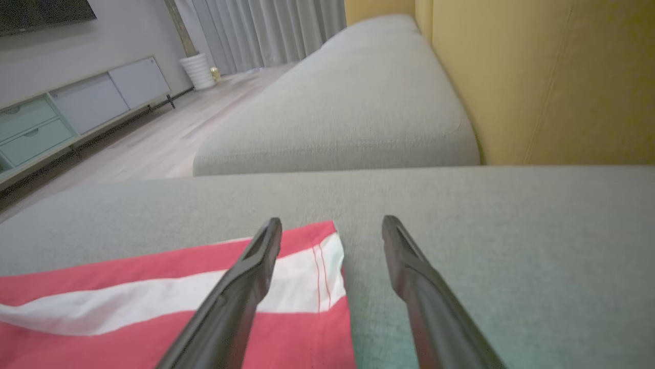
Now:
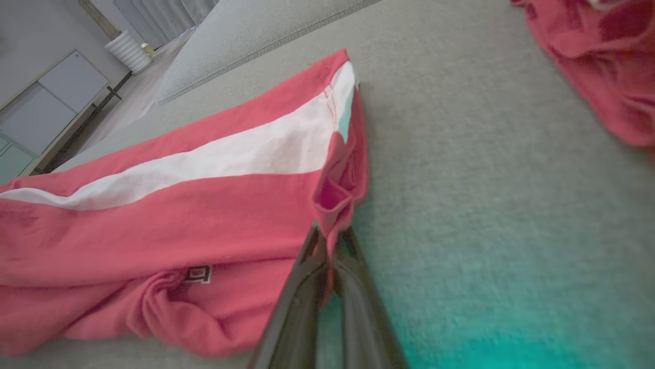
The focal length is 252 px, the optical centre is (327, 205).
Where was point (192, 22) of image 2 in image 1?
[262, 64]
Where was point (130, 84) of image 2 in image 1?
[188, 98]
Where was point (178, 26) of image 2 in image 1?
[249, 63]
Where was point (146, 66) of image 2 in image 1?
[208, 87]
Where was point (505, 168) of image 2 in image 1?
out of view
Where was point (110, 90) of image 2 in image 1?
[168, 98]
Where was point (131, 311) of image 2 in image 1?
out of view
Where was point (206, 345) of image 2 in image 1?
out of view
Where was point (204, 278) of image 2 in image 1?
out of view
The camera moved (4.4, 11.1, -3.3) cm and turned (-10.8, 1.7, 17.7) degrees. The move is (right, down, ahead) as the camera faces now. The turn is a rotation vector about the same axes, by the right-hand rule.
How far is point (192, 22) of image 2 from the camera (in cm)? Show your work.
In image 1: (262, 64)
Lens distortion: small
Without the rotation = (262, 64) rotated by (10.8, -1.7, -17.7) degrees = (192, 25)
Parallax in y = 25 − 22 = 3 px, too small to triangulate
Depth by eye ≈ 313.7 cm
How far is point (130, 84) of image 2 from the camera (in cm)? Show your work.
In image 1: (188, 98)
Lens distortion: small
Without the rotation = (188, 98) rotated by (10.8, -1.7, -17.7) degrees = (128, 91)
Parallax in y = 91 − 84 = 7 px, too small to triangulate
Depth by eye ≈ 260.5 cm
